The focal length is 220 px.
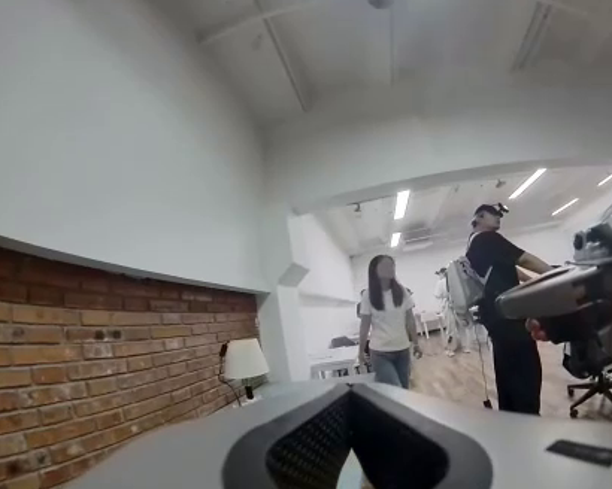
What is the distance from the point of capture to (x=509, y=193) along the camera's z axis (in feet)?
10.59

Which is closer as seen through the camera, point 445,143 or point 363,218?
point 445,143

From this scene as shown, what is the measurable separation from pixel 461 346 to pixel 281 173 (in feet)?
12.37

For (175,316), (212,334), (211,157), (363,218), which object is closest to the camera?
(175,316)

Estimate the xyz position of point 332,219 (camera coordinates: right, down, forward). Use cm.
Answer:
(45.7, -44.2, 397.5)

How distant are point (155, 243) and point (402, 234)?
5.02m

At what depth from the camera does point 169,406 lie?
0.73 m

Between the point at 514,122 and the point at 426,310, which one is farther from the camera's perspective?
the point at 426,310

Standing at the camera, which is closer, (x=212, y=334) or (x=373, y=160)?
(x=212, y=334)

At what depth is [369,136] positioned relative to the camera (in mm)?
1781

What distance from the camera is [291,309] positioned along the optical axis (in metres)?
1.73

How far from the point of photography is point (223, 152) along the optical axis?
1428 millimetres

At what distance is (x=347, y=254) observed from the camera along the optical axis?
522.3cm

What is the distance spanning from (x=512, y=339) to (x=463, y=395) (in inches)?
46.41

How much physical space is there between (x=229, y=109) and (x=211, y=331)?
1.55 metres

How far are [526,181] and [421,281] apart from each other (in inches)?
116.06

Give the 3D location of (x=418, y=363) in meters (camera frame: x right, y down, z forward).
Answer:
(1.841, 1.950, 3.097)

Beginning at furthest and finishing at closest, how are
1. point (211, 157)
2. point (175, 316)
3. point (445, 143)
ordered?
point (445, 143)
point (211, 157)
point (175, 316)

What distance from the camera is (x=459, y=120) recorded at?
1566mm

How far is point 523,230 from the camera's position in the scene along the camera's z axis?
3.73 meters

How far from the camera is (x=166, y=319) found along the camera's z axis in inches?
35.28

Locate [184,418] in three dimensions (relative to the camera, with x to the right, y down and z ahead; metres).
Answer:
(-0.556, 0.727, 0.760)

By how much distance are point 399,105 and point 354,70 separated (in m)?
0.51
